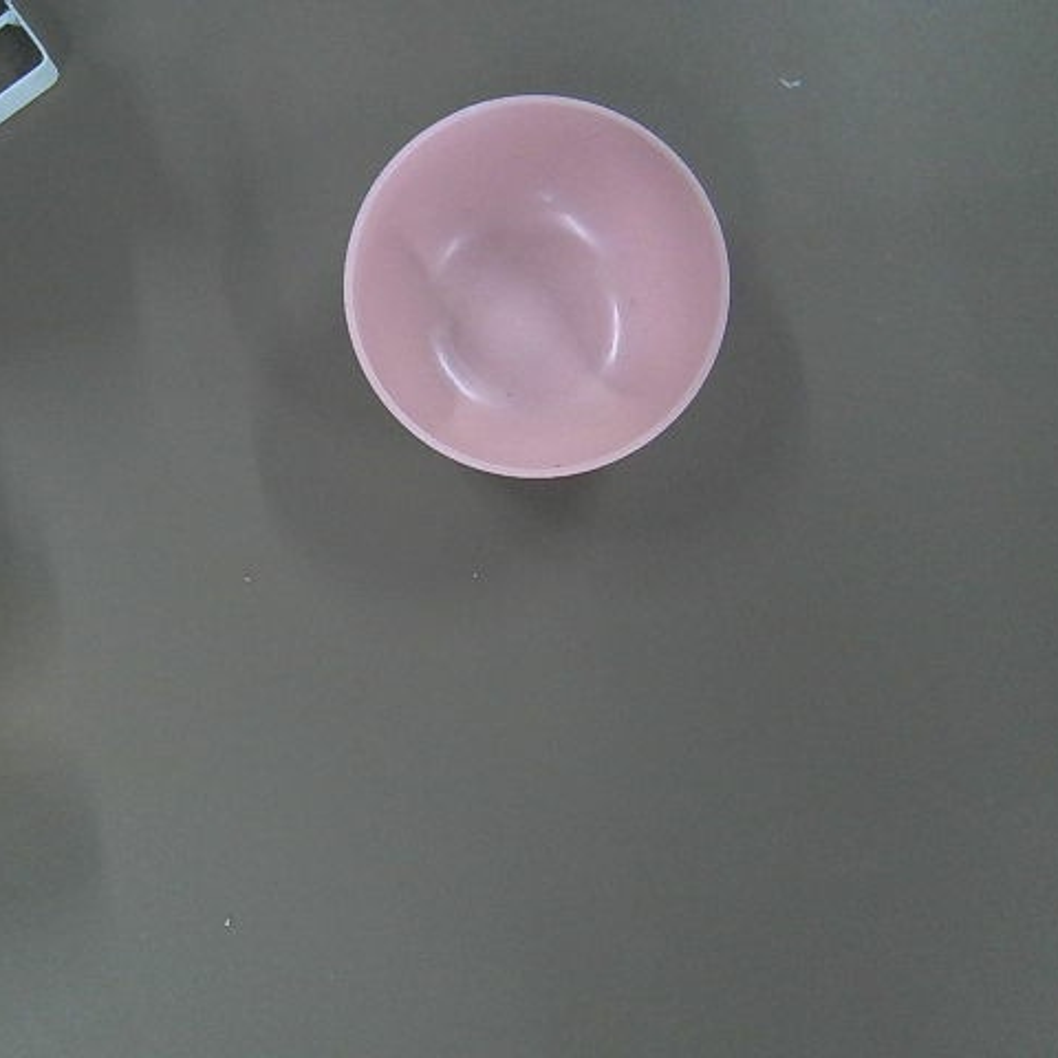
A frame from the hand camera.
What's the minimum gripper opening that fits around the pink bowl, in cm? Leave out the unit.
13.4
Need depth of the pink bowl from the camera. I need it in cm. Leave out the unit.
41.0
